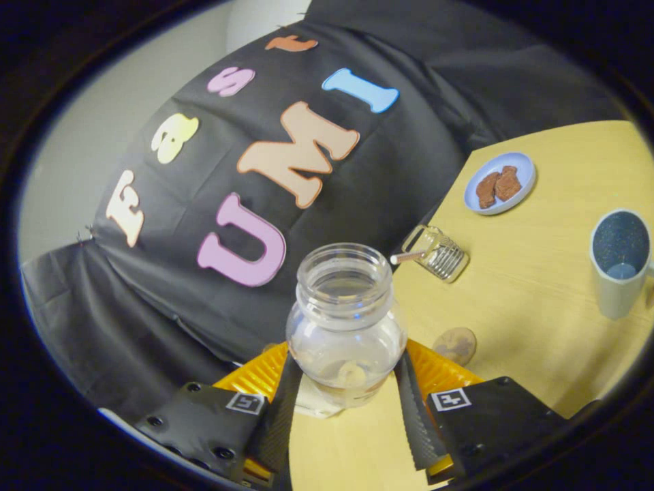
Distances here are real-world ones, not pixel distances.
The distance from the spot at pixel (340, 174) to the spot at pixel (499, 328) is 25.4 inches.
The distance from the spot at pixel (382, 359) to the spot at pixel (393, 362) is 0.4 inches.
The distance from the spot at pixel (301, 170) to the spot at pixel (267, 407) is 28.0 inches.
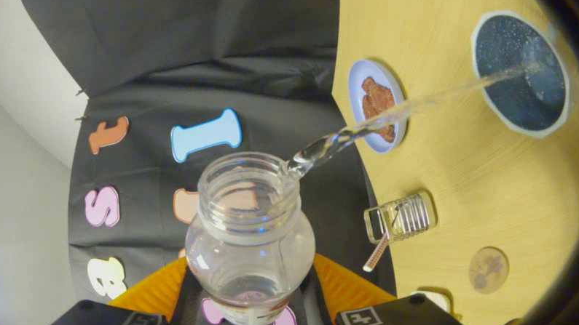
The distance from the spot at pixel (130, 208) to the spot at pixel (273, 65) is 35.6 inches.
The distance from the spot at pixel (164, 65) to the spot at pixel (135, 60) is 6.6 inches.
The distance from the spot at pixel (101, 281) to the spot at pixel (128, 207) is 15.9 inches.
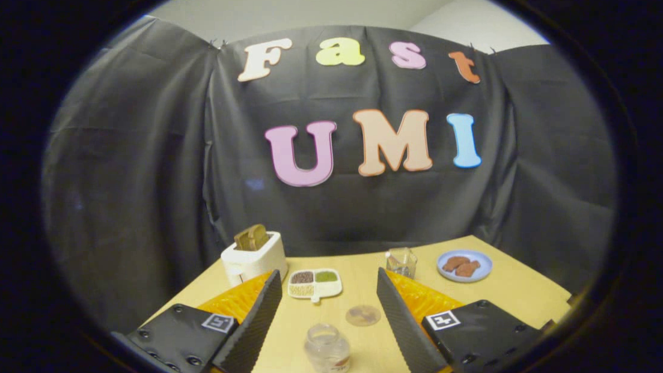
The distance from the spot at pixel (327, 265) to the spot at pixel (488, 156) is 39.8 inches.
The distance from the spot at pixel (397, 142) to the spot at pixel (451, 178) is 13.1 inches.
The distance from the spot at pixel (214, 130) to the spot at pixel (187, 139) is 5.5 inches.
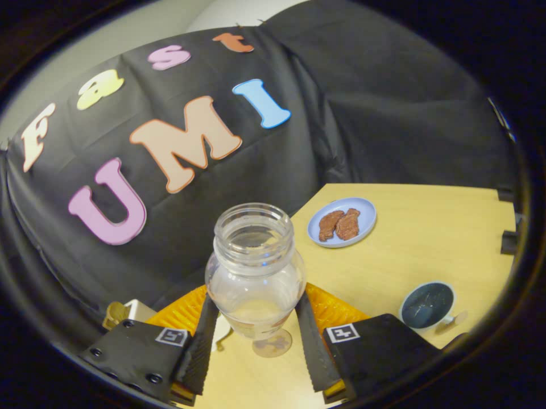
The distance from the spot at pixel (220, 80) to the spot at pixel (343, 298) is 37.8 inches.
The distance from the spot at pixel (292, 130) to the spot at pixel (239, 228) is 33.2 inches.
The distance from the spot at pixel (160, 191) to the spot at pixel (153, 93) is 18.1 inches.
